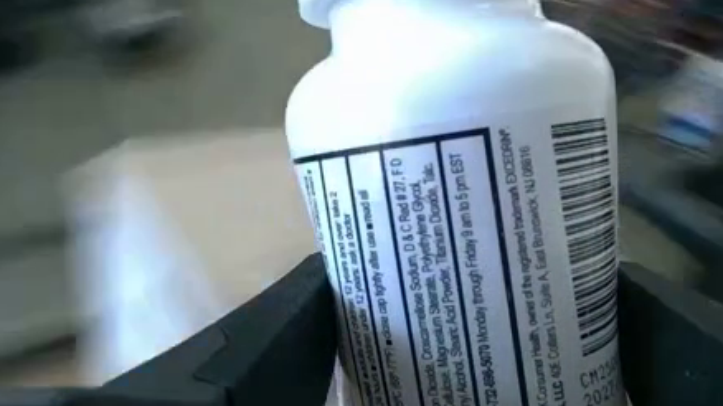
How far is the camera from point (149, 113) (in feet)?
8.12

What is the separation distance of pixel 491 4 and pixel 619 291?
5.5 centimetres

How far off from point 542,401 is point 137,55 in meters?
3.12

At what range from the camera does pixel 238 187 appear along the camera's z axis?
1.575ft

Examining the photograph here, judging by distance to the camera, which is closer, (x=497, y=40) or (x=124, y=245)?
(x=497, y=40)

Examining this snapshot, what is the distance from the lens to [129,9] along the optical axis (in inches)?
118.68

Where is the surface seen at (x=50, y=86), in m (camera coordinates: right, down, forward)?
(-1.306, -0.495, 2.400)

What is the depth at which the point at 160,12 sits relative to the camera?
3111mm

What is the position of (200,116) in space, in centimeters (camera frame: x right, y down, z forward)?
(-74.4, -40.8, 259.5)

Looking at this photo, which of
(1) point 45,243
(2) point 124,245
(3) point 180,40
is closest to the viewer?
(2) point 124,245

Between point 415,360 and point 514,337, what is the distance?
0.02 meters

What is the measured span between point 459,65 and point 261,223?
0.46 metres

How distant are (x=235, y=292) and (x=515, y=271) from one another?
1.659 ft

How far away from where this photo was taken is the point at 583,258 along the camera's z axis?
0.08 m

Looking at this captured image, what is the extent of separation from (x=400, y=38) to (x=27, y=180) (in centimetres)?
215.6

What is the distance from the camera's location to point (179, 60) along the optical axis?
116.49 inches

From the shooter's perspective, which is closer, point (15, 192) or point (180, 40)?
point (15, 192)

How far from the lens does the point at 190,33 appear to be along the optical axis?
325.0cm

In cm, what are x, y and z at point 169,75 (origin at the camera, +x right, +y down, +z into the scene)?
(-95.8, -64.7, 279.9)

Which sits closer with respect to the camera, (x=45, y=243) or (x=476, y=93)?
(x=476, y=93)

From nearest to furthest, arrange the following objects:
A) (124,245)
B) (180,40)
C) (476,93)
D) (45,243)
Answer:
(476,93)
(124,245)
(45,243)
(180,40)

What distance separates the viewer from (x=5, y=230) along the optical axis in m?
1.73

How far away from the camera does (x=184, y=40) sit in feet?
10.33
